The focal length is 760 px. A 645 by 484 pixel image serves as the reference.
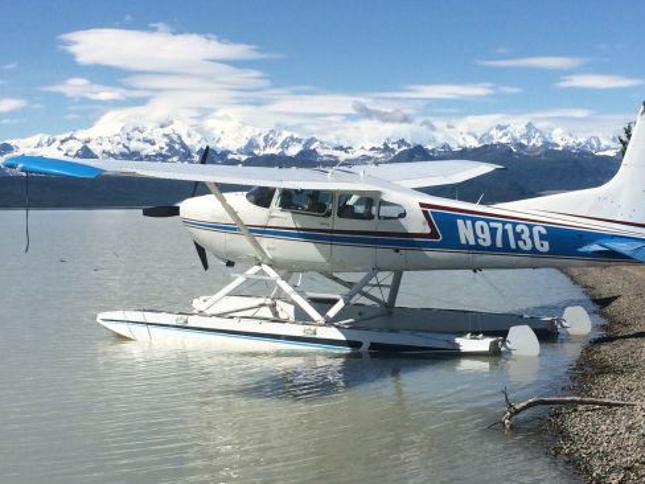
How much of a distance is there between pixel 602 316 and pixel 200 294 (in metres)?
12.0

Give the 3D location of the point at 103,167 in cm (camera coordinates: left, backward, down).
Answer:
(337, -1189, -115)

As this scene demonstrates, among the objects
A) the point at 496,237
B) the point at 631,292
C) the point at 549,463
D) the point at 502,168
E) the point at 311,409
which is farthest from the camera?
the point at 631,292

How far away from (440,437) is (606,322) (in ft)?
30.8

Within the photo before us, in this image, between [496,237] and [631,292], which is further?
[631,292]

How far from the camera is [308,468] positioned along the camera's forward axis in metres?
8.32

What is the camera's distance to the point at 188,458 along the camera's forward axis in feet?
28.8

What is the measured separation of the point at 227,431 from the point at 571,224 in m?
6.87

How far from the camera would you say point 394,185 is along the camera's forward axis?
14.3 meters

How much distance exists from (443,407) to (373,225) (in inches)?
168

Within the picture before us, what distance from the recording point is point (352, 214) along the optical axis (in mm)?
13959

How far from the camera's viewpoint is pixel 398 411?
34.4 ft

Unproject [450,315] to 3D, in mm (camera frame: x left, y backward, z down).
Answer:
(-2597, -15329, 1494)

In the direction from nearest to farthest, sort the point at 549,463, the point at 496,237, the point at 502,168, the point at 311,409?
the point at 549,463, the point at 311,409, the point at 496,237, the point at 502,168

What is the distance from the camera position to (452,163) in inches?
760

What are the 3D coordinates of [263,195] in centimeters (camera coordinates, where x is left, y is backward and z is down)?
(113, -1464, -90)

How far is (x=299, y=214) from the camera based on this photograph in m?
14.3

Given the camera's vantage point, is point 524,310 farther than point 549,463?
Yes

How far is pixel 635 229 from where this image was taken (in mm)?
12678

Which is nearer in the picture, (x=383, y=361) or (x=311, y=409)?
(x=311, y=409)

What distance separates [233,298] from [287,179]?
424 centimetres

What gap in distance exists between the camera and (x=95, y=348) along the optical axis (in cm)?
1538

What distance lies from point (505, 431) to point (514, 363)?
4004 millimetres
